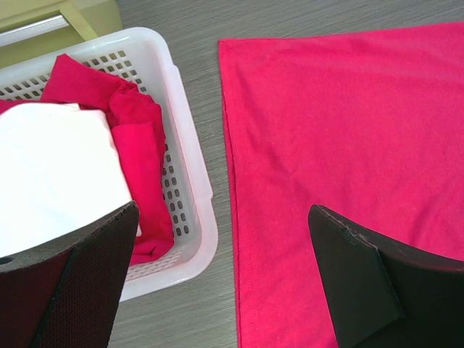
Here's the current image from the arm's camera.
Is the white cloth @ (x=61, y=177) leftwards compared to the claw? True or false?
True

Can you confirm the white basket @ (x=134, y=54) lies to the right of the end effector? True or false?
False

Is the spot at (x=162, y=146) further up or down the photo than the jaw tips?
Up

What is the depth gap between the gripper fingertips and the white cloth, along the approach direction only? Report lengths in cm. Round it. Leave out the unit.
11

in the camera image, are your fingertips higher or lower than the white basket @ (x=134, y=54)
Lower

